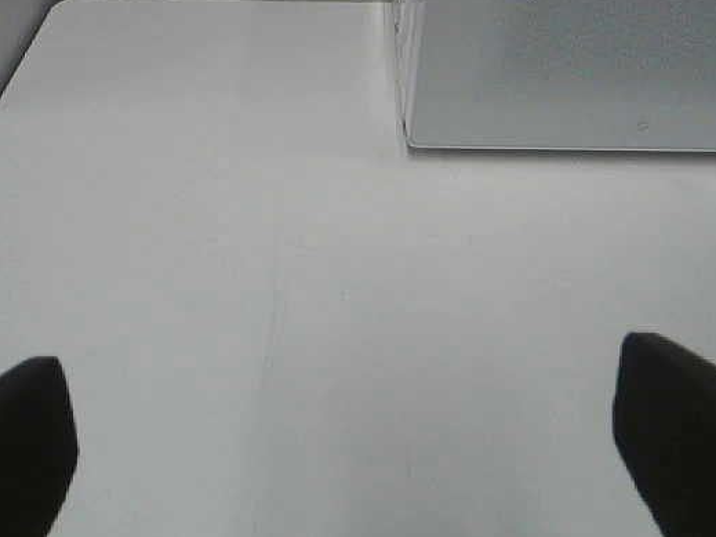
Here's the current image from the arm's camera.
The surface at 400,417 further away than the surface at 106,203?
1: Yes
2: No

2

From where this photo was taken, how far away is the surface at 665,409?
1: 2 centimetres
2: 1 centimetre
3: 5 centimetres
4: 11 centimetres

4

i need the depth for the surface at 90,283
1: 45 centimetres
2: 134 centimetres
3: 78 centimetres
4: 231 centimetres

1

